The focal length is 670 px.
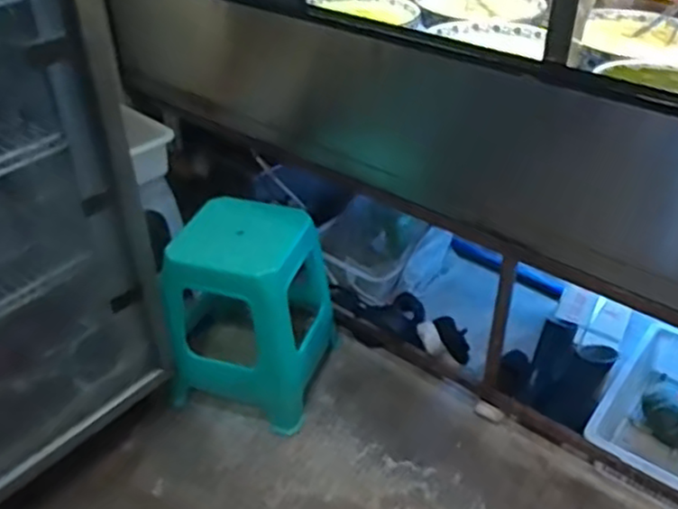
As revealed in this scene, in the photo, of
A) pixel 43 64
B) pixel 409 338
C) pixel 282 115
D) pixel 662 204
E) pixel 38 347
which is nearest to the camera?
pixel 43 64

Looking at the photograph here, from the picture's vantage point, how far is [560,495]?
1465mm

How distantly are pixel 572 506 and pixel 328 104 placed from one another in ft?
4.240

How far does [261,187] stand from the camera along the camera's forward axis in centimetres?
203.8

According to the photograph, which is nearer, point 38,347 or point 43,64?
point 43,64

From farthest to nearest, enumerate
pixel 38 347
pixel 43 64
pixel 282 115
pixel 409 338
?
pixel 282 115
pixel 409 338
pixel 38 347
pixel 43 64

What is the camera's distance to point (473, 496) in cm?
147.9

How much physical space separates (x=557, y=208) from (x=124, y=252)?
1.296 metres

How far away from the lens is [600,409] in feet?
5.013

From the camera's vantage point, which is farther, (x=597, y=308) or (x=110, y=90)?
(x=597, y=308)

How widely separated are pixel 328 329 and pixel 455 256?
548 mm

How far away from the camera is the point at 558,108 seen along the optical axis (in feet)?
6.208

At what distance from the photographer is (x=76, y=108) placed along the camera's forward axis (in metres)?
1.316

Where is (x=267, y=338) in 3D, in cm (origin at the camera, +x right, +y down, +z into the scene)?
(-16.6, 19.5, 155.0)

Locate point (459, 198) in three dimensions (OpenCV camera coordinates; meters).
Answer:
(0.327, -0.151, 1.821)

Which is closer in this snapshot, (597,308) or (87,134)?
(87,134)

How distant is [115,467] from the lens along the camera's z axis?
5.068 feet

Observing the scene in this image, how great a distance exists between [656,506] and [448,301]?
76.6cm

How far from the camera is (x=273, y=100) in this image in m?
2.045

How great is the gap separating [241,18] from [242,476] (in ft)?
3.745

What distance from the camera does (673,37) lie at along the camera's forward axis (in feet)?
5.024

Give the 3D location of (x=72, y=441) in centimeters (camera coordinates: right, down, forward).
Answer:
(-57.6, 40.4, 145.0)

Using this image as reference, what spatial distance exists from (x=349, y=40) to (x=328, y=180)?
41.3 centimetres
